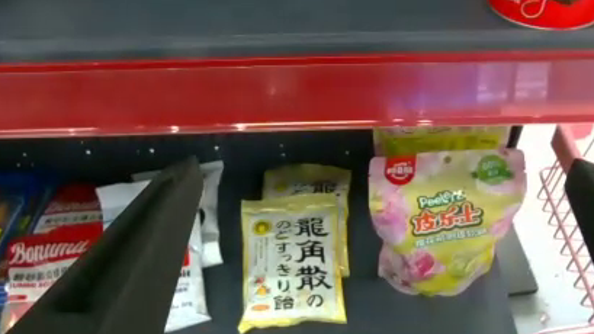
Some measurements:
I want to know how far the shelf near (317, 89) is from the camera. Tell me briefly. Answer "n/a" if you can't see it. The range from the camera to the shelf near (317, 89) is 257 millimeters.
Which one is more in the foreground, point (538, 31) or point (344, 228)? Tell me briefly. Comparing point (538, 31) with point (344, 228), the nearer to the camera is point (538, 31).
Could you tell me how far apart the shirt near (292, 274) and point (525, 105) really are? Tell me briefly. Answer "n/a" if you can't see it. n/a
